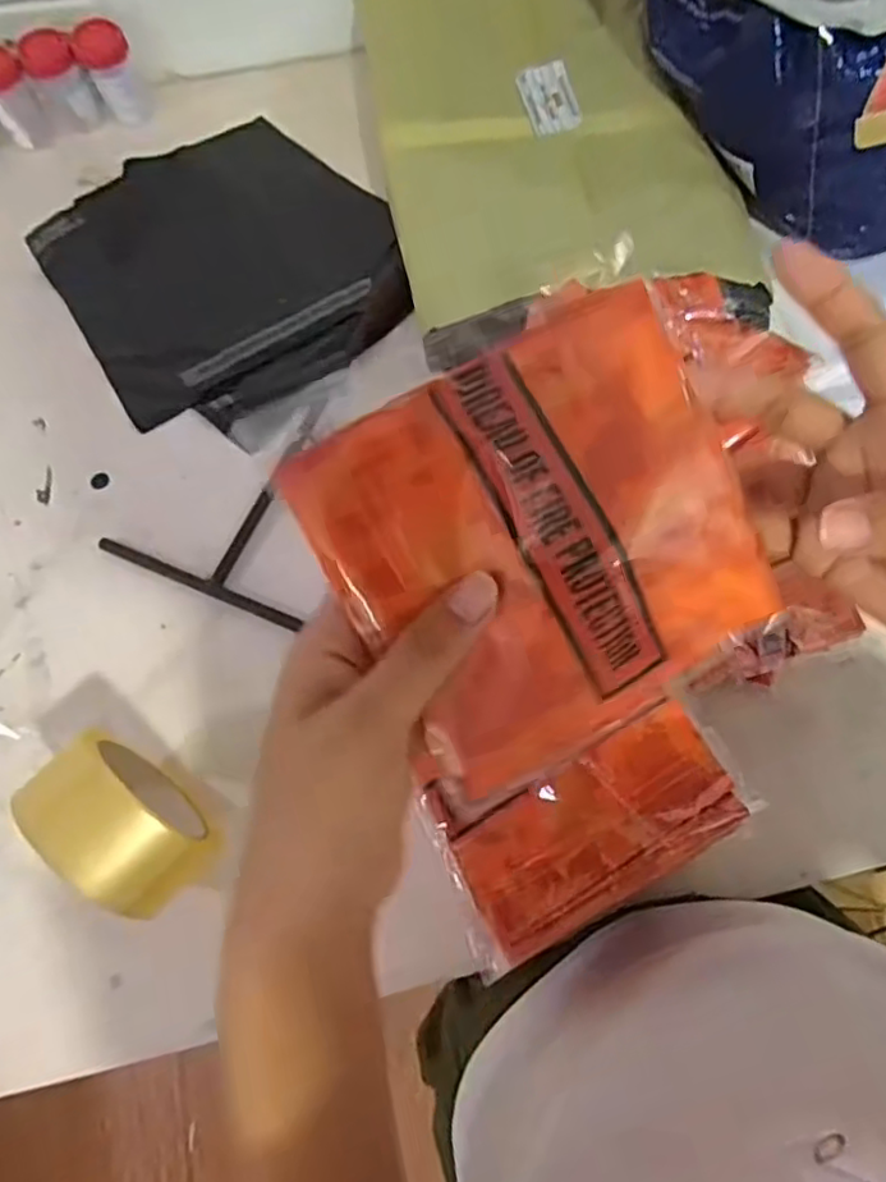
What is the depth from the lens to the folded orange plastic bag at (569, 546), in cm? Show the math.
Opposite edges: (357, 633), (719, 433)
Real span parallel to the image plane ≈ 12.7 cm
Apparent span = sqrt((719 - 357)^2 + (633 - 433)^2) = 414 px
Focal length ≈ 740 px
Distance from the camera = focal length * real span / apparent span = 740 * 12.7 / 414 = 22.7 cm
